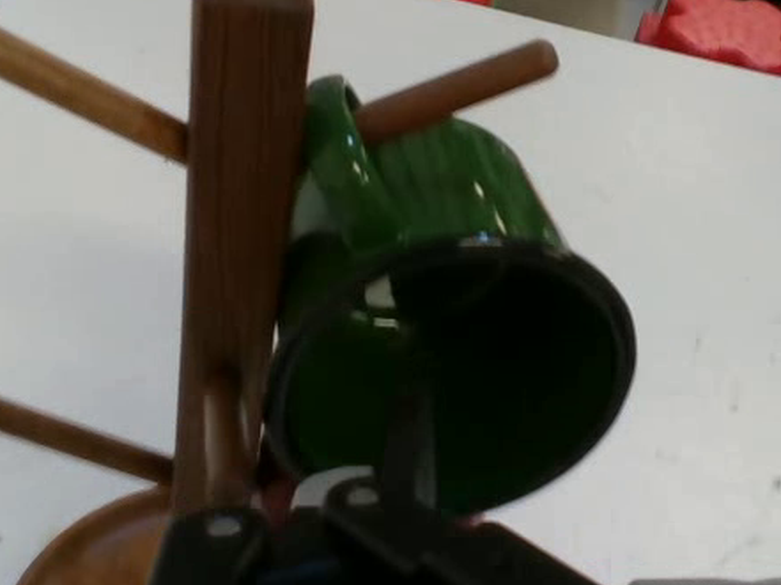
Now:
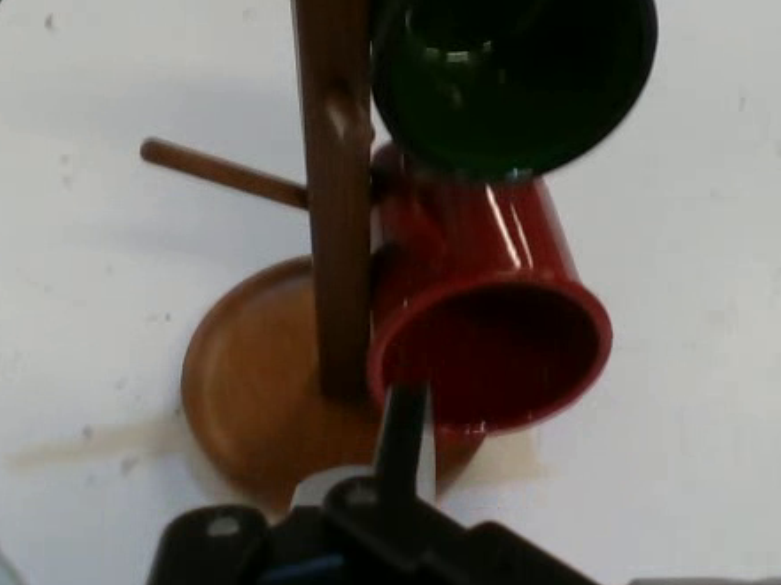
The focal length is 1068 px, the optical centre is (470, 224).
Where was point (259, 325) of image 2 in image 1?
[103, 571]
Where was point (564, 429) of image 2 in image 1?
out of view
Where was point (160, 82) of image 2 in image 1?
[52, 230]
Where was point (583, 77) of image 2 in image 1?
[535, 390]
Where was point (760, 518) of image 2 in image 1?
out of view
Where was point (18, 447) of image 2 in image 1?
out of view
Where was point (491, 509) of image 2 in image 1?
out of view
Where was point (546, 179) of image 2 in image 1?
hidden
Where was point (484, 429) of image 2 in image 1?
out of view
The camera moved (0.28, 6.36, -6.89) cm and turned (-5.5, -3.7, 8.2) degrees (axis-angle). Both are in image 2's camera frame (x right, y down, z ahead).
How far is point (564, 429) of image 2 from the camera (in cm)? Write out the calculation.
Same point in image 1: out of view, so can't triangulate
Depth by eye ≈ 50.6 cm
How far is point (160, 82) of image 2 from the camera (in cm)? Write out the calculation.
Same point in image 1: (52, 230)
Lens distortion: small
Without the rotation = (52, 230) rotated by (5.5, 3.7, -8.2) degrees = (127, 182)
Disparity in y = 182 - 82 = 100 px
Pixels from centre = 182 - 224 = -42 px
Depth = (focal length * move down - pixels from centre * move ahead) / disparity = (1068 * 6.36 - (-42) * (-6.89)) / 100 = (6792.48 - 289.38) / 100 = 6503.1 / 100 = 65.0 cm
